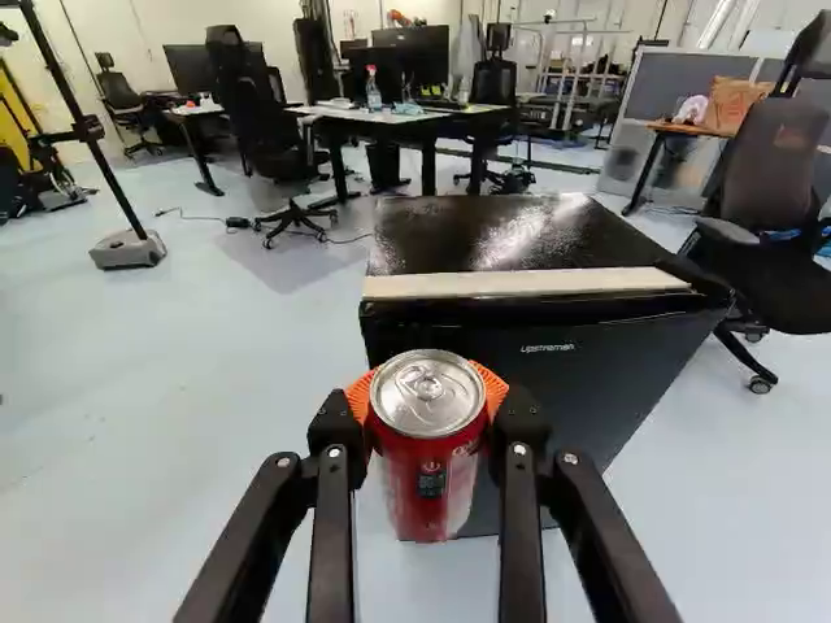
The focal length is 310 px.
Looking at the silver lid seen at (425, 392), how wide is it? 0.055 m
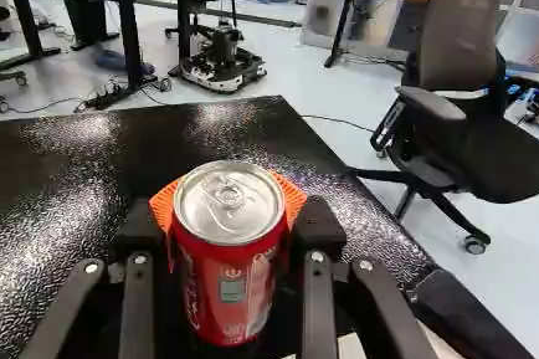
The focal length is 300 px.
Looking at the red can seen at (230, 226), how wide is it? 0.048 m
